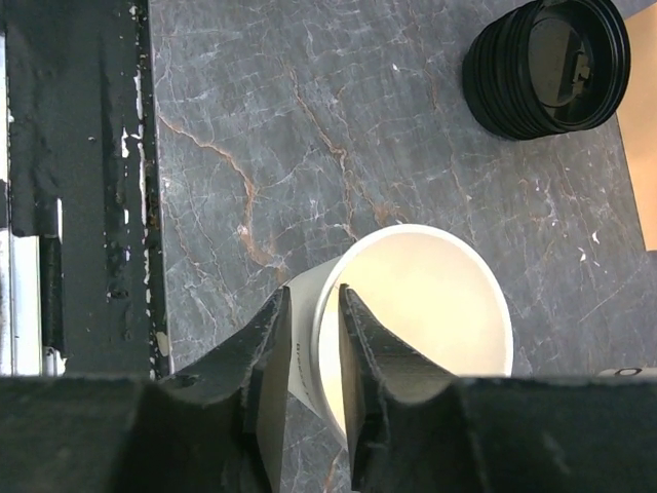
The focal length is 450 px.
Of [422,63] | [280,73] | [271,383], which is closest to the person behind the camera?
[271,383]

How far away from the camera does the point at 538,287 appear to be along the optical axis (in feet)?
1.135

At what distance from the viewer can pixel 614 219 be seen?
1.305ft

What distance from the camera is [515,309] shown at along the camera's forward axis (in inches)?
13.09

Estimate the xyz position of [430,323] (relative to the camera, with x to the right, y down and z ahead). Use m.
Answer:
(0.046, 0.035, 0.203)

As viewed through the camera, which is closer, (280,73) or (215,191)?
(215,191)

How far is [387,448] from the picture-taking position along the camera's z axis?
6.7 centimetres

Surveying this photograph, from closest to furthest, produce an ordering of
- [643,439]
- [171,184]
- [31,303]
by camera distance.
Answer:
[643,439], [31,303], [171,184]

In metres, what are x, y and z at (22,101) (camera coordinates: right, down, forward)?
(-0.146, -0.069, 0.207)

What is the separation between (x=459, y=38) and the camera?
342mm

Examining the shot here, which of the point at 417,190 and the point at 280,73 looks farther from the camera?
the point at 417,190

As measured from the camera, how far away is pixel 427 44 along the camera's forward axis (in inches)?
12.86

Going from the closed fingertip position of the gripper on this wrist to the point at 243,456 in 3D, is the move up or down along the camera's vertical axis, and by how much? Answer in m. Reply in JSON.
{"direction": "down", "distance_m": 0.017}

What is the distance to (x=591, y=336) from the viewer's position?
366mm

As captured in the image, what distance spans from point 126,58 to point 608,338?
16.17 inches

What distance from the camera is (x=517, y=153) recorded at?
0.354 m

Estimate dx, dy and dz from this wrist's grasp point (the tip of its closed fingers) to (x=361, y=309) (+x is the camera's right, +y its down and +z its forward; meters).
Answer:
(0.014, 0.000, -0.028)

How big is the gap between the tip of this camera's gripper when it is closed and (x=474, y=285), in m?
0.072

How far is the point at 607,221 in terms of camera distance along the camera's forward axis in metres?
0.393

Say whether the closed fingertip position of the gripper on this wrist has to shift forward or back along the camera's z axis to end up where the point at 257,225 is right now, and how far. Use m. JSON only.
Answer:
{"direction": "forward", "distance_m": 0.104}

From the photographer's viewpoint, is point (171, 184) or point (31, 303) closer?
point (31, 303)

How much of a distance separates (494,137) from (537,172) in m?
0.051

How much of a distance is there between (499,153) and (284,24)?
186 millimetres

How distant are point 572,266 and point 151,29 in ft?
1.148

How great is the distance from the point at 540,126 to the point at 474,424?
30.9 cm

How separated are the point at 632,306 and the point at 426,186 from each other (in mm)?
237

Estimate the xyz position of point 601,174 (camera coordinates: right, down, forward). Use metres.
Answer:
(0.242, -0.064, 0.397)
